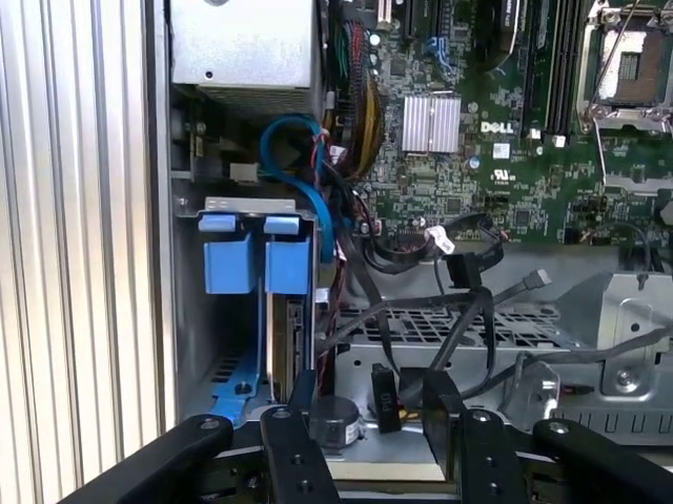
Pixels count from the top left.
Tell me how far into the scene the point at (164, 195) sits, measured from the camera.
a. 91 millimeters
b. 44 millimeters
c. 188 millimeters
c

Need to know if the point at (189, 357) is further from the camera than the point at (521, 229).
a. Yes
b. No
b

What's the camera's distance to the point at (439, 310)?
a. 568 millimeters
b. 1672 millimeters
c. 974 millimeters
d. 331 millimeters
d

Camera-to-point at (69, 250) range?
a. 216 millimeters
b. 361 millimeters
b

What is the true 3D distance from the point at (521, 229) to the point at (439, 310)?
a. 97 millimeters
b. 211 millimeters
a

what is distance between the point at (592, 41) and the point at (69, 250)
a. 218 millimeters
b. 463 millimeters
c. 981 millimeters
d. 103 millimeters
b

